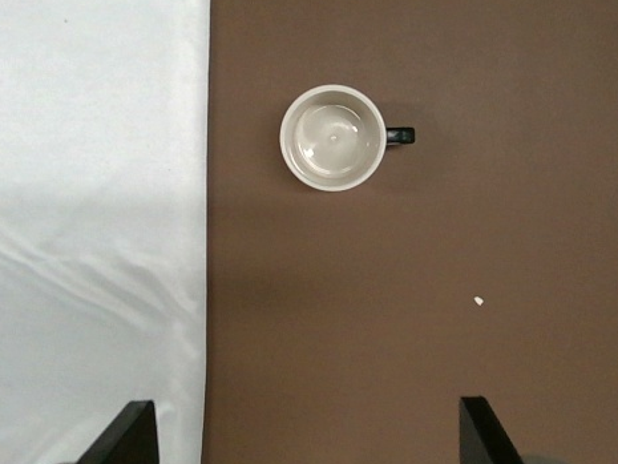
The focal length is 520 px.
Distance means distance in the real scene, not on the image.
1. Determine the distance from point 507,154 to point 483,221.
about 3.0 inches
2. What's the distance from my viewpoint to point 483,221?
about 21.6 inches
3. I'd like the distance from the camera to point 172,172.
about 21.9 inches
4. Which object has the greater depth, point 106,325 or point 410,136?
point 106,325
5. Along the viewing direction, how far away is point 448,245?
about 21.9 inches
